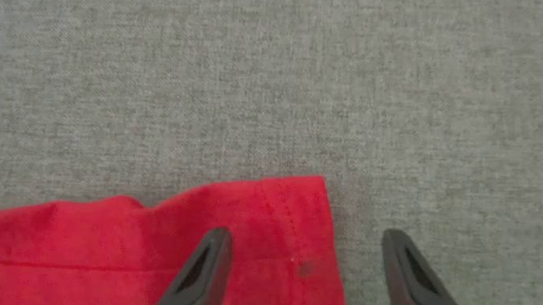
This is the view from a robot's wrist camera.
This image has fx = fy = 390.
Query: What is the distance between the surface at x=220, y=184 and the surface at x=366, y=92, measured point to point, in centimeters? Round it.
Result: 6cm
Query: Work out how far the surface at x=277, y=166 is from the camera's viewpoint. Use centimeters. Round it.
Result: 12cm
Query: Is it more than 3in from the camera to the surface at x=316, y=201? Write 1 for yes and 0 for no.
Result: 1
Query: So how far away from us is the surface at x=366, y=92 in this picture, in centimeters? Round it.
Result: 13cm
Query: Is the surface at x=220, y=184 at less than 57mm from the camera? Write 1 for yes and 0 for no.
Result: 0
